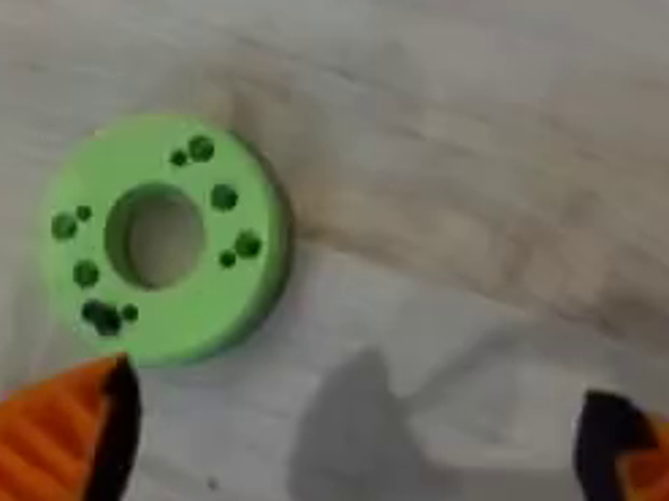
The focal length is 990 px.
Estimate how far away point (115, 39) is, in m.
0.376
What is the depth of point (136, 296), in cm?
35.0
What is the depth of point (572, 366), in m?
0.345
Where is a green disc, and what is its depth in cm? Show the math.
Pixel: (155, 155)
Edge pixels: (41, 239), (288, 239)
Size in pixels = 288 − 41 = 247 px
Real size ≈ 9.0 cm
Depth = focal length × real size ÷ size in pixels = 990 × 9.0 ÷ 247 = 36.1 cm
